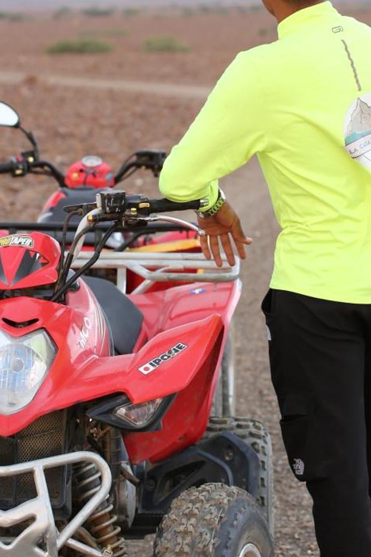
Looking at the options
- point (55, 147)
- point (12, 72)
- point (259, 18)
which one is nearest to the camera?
point (55, 147)

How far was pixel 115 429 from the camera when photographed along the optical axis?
12.4 ft

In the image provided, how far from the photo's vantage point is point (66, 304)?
3.78 meters

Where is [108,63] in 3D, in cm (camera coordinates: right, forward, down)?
(-216, 3524, -601)

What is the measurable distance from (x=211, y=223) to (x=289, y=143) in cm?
48

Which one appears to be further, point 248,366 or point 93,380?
point 248,366

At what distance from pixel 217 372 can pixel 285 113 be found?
0.90 meters

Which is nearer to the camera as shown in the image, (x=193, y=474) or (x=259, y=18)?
(x=193, y=474)

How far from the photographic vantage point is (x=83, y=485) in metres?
3.64

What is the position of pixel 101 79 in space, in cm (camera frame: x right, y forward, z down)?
(-199, 2971, -469)

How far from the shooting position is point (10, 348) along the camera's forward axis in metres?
3.54

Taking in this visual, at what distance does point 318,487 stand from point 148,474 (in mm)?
618

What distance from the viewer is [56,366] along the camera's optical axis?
11.7 ft

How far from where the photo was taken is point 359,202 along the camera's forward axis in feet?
11.8

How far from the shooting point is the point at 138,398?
3539mm

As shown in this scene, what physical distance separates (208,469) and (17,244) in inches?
39.8

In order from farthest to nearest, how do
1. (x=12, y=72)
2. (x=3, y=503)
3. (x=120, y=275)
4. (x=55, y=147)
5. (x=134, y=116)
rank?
(x=12, y=72)
(x=134, y=116)
(x=55, y=147)
(x=120, y=275)
(x=3, y=503)

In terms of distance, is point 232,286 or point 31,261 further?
point 232,286

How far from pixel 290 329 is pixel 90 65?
31774 millimetres

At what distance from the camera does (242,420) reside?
4642mm

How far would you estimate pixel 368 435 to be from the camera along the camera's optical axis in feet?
13.0

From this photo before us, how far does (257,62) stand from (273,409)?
3.56m

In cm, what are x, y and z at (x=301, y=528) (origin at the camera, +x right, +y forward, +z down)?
(47, 527, 102)
